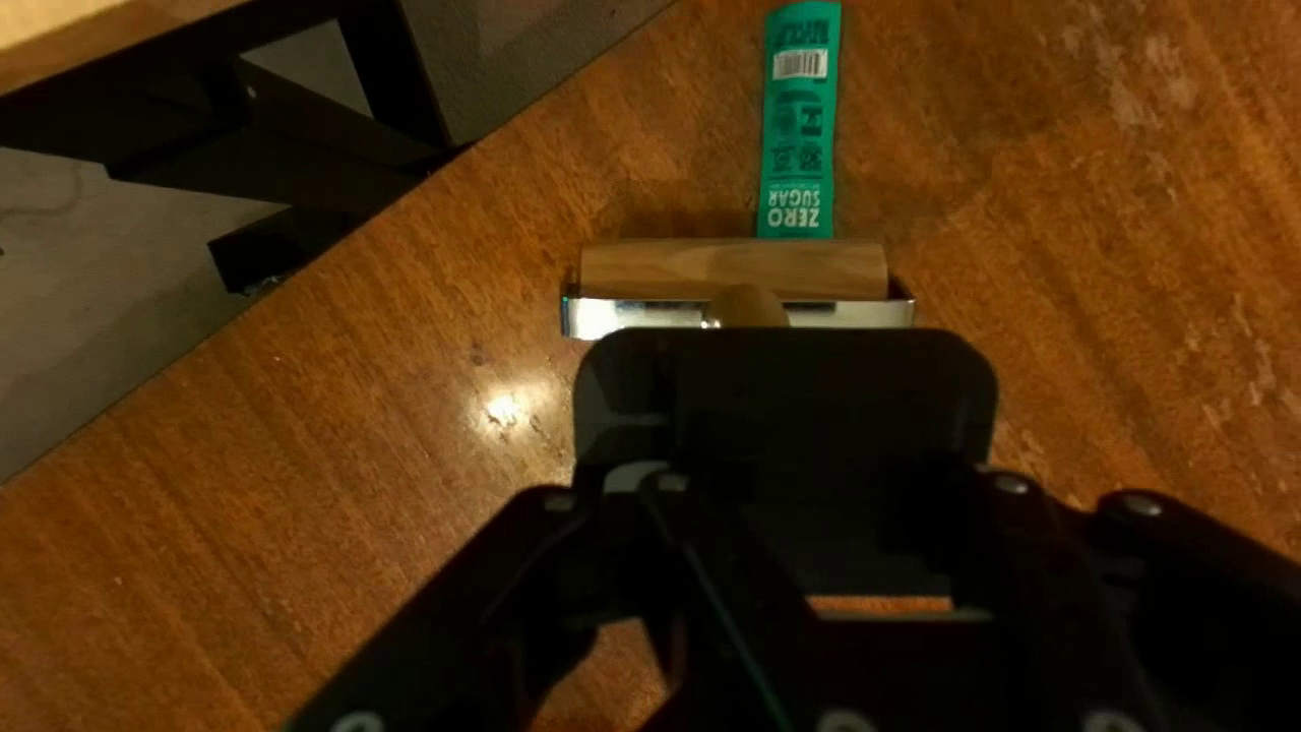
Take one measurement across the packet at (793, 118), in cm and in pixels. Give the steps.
True size ≈ 3.1 cm
Edge pixels: (762, 117), (836, 120)
Size in the image = √((836 - 762)² + (120 - 117)²) = 74 px
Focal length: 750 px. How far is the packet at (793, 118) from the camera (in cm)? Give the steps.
Distance = focal length × true size / size in the image = 750 × 3.1 / 74 = 31.4 cm
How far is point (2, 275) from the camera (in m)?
1.122
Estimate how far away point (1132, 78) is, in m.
0.321
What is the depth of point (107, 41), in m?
0.294
